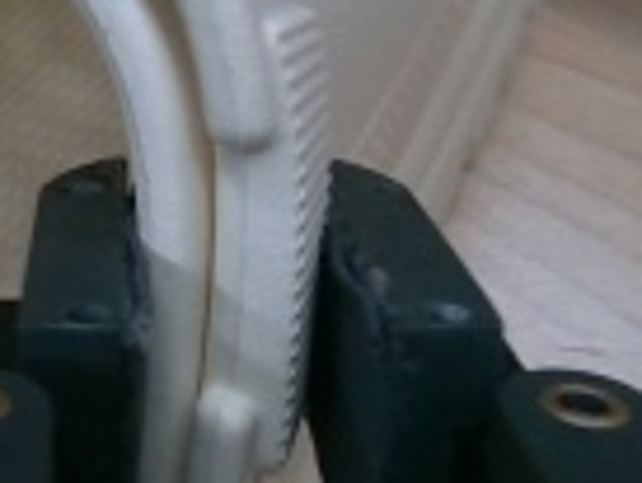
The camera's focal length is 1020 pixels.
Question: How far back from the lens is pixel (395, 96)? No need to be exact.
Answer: Pixel (395, 96) sits 14 centimetres from the camera.

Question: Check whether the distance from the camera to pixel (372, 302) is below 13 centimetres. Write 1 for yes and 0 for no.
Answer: 1

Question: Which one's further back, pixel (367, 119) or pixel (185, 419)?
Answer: Given pixel (367, 119) and pixel (185, 419), the farther one from the lens is pixel (367, 119).

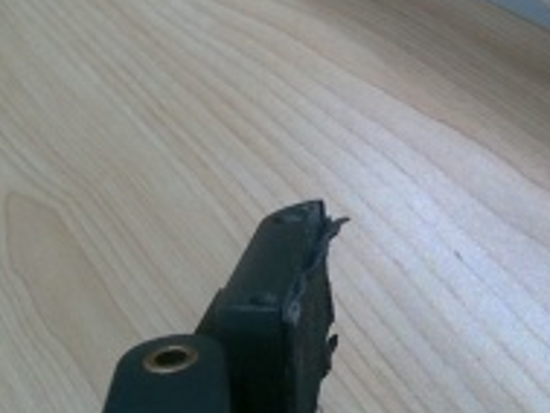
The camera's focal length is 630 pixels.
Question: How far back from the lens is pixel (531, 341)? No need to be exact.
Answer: Pixel (531, 341) sits 16 centimetres from the camera.

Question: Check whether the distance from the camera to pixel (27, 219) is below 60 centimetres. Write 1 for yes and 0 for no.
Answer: 1

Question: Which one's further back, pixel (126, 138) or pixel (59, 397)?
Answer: Given pixel (126, 138) and pixel (59, 397), the farther one from the lens is pixel (126, 138).

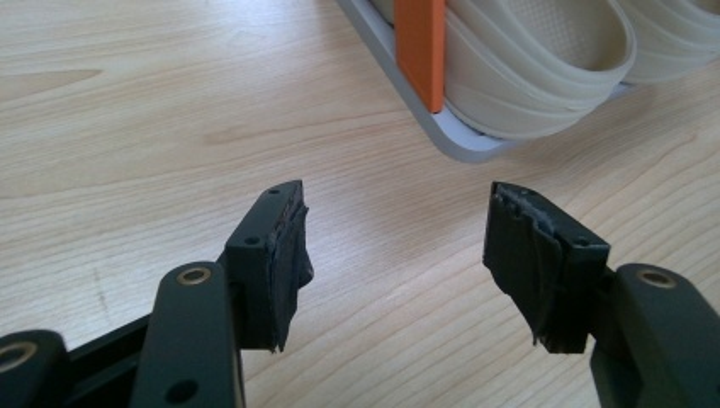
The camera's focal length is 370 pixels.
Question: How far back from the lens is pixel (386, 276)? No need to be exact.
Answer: Pixel (386, 276) sits 17 centimetres from the camera.

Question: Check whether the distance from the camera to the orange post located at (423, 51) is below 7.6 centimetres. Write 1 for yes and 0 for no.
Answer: 0

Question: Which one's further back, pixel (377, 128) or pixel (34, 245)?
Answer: Given pixel (377, 128) and pixel (34, 245), the farther one from the lens is pixel (377, 128).

